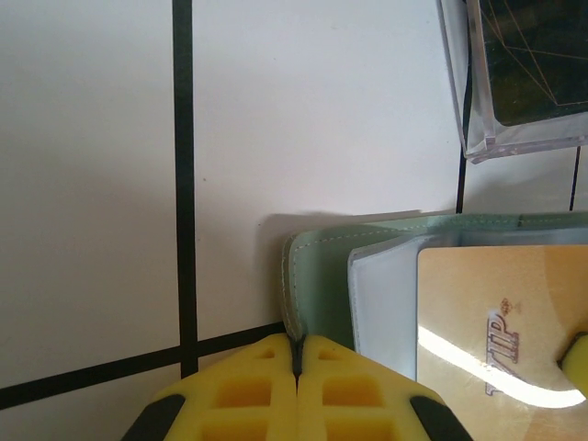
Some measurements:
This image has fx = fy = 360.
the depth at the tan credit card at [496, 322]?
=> 111 mm.
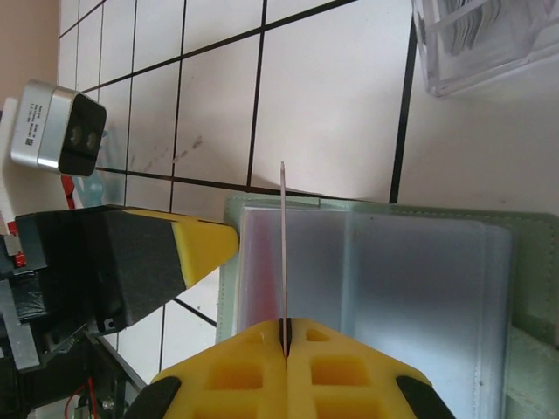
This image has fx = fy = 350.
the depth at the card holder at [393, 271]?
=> 149 mm.
